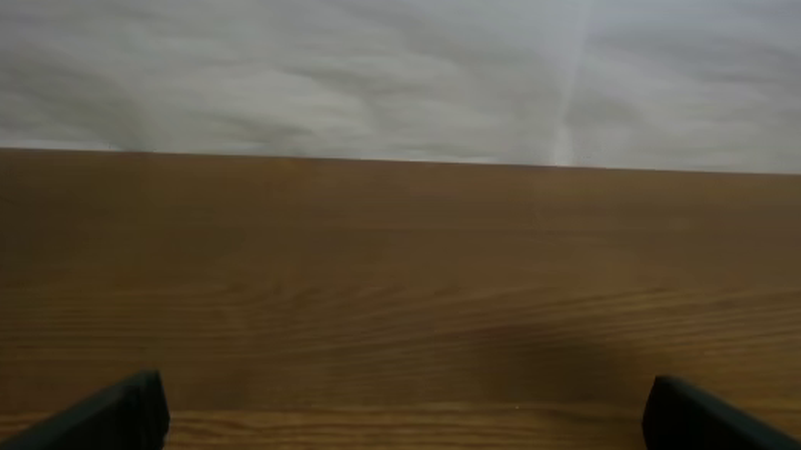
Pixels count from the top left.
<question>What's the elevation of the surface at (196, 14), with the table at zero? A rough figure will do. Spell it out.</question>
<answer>sixteen centimetres</answer>
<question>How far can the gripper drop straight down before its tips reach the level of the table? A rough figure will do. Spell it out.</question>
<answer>eighteen centimetres</answer>
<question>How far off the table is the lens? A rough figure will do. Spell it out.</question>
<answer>twenty-six centimetres</answer>
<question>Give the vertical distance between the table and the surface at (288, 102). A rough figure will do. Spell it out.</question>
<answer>seven centimetres</answer>
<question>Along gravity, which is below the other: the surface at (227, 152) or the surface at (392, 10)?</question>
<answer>the surface at (227, 152)</answer>
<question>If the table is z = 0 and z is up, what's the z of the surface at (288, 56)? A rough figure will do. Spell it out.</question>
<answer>twelve centimetres</answer>
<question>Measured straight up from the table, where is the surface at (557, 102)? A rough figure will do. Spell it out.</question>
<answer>eight centimetres</answer>
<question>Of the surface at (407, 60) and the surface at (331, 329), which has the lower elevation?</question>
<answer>the surface at (331, 329)</answer>
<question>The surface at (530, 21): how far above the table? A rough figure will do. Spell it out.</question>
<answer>eighteen centimetres</answer>
